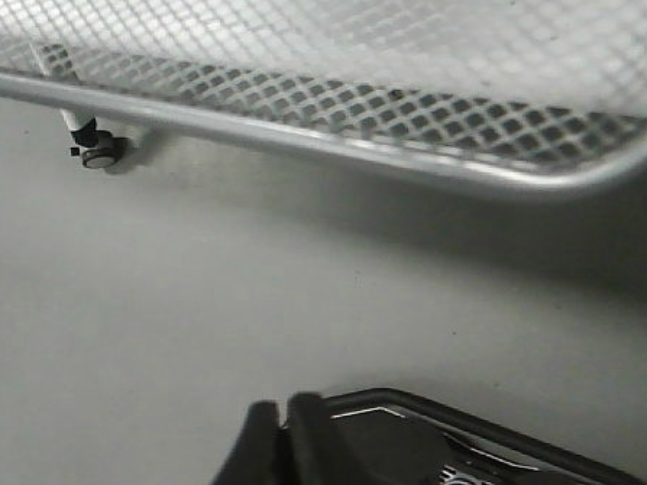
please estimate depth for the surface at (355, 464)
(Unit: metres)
0.090 metres

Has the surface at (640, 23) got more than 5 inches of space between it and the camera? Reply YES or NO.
YES

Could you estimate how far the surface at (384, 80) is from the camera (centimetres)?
19.6 centimetres

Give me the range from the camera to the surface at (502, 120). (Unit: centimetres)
13.0 centimetres

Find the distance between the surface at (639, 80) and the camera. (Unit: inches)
4.2 inches

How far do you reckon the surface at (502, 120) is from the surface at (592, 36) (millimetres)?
49 millimetres

